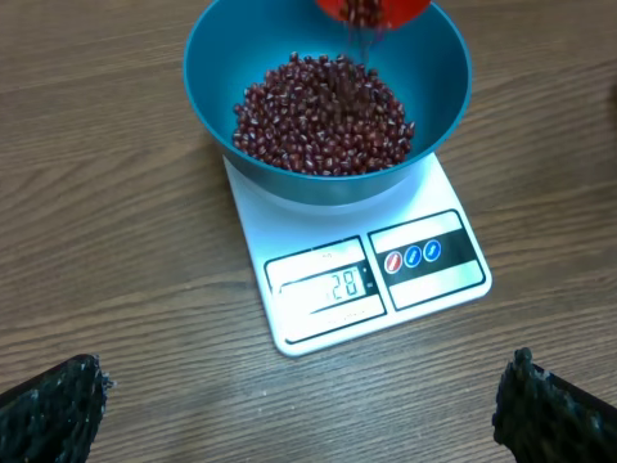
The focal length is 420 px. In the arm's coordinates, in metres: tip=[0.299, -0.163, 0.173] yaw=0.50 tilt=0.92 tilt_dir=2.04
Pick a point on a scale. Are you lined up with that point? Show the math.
Scale: pixel (411, 290)
Going straight down, the gripper lands at: (293, 417)
Gap right in the picture ≈ 0.075 m
Gap up in the picture ≈ 0.077 m
Picture right, in the arm's axes = (cos(yaw), sin(yaw)) = (cos(0.50), sin(0.50)) = (0.878, 0.479)
Picture up, in the arm's axes = (-sin(yaw), cos(yaw)) = (-0.479, 0.878)
Move = gap right * picture right + gap up * picture up = 0.075 * (0.878, 0.479) + 0.077 * (-0.479, 0.878) = (0.029, 0.104) m
Target = tip + move = (0.299, -0.163) + (0.029, 0.104) = (0.328, -0.059) m
Length of the move = sqrt(0.029^2 + 0.104^2) = 0.108 m
Lined up (within 0.02 m)? 0.108 >= 0.02, so no
